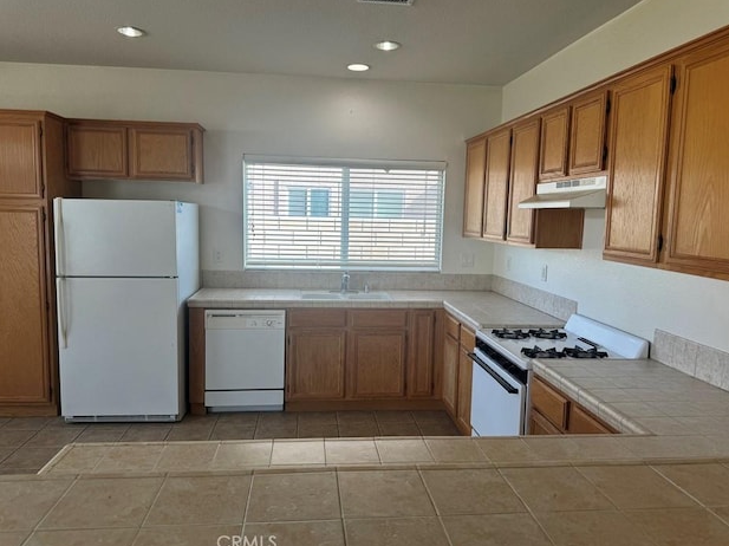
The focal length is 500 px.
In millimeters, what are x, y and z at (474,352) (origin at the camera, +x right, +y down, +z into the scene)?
(687, 498, 3158)

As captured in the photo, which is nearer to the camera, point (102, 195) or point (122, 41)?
point (122, 41)

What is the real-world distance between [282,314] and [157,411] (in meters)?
1.15

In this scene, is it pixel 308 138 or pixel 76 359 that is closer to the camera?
pixel 76 359

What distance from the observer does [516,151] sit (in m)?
3.34

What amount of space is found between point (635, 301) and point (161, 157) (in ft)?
11.2

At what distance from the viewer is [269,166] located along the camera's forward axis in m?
4.31

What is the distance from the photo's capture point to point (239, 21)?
2.94 metres

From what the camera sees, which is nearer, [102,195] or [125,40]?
[125,40]

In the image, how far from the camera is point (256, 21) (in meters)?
2.94

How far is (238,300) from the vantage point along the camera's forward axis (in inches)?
151

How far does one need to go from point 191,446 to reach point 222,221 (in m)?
3.10

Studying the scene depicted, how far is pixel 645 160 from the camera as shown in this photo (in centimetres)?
210

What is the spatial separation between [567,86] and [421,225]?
1690 millimetres

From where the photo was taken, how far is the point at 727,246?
5.57ft

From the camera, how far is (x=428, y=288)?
457cm

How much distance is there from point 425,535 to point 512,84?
13.2 ft

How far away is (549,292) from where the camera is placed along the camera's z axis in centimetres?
358

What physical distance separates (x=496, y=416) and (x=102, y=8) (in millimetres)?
3141

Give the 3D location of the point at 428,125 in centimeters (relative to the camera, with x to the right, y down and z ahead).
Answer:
(56, -129, 440)

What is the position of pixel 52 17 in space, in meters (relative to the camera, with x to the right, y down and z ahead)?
(-1.84, -1.51, 2.93)
